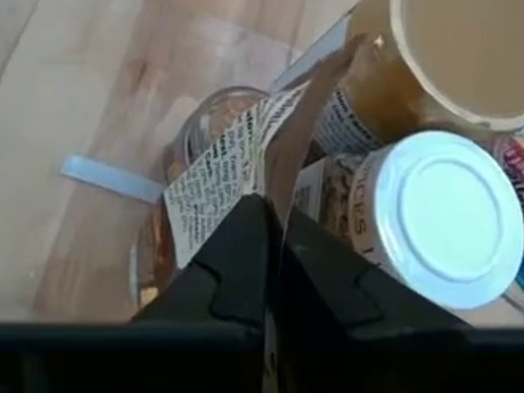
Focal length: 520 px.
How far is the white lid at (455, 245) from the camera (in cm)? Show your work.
Actual size ~ 4.4 cm
Edges: (406, 139), (482, 304)
Size in pixels = sqrt((482 - 406)**2 + (304 - 139)**2) = 182 px
Distance from the camera = focal length * actual size / size in pixels = 520 * 4.4 / 182 = 12.6 cm
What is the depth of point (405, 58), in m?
0.134
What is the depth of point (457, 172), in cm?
13.3
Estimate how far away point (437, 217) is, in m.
0.127
